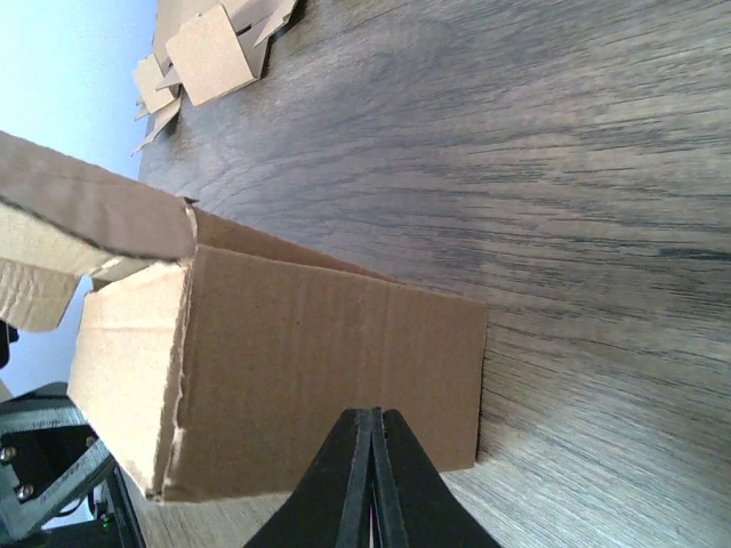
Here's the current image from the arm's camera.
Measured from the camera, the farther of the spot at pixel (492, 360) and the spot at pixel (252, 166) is the spot at pixel (252, 166).
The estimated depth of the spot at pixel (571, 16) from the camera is 0.13 metres.
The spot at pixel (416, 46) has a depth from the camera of 0.18 metres.
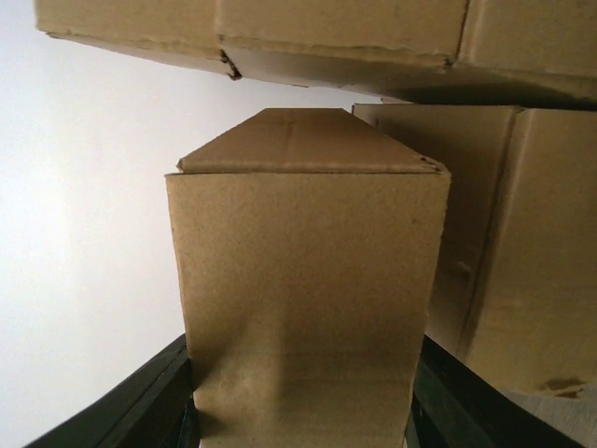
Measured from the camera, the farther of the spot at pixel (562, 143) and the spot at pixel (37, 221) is the spot at pixel (37, 221).
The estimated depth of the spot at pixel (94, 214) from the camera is 0.44 metres.
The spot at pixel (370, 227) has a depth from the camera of 0.07 metres.
